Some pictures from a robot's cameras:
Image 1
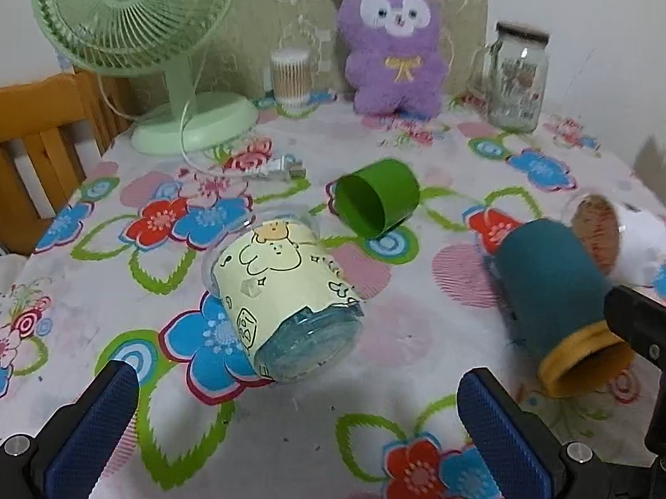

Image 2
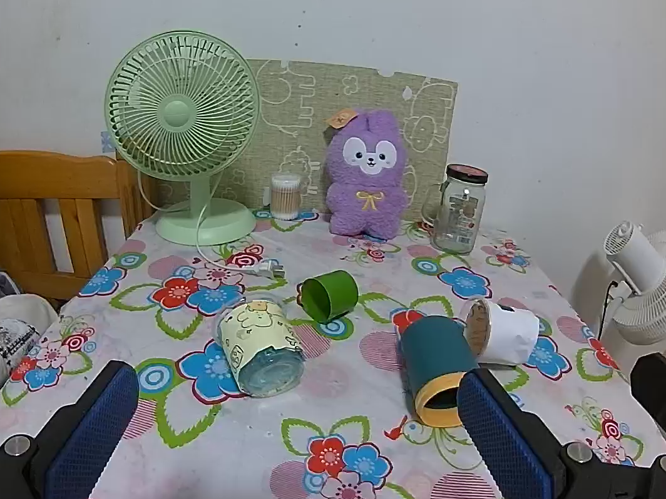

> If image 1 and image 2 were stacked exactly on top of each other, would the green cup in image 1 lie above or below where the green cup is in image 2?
above
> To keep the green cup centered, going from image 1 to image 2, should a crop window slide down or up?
down
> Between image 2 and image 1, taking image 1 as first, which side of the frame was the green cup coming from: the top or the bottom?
the top
